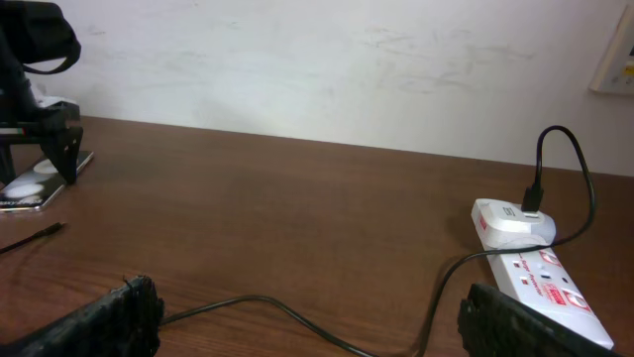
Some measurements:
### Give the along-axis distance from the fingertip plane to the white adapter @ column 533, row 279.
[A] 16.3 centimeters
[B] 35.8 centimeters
A

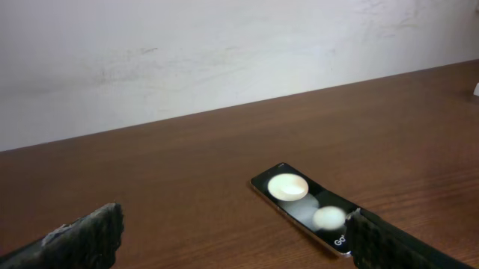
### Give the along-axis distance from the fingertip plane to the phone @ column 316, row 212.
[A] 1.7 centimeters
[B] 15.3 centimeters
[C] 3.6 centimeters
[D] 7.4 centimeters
B

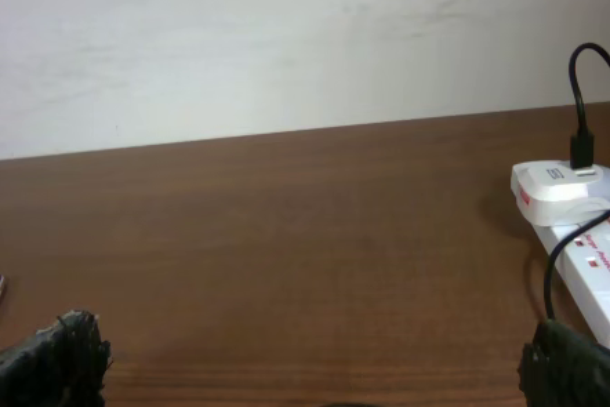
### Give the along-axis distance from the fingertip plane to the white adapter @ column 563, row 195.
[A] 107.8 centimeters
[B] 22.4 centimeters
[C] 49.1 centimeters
B

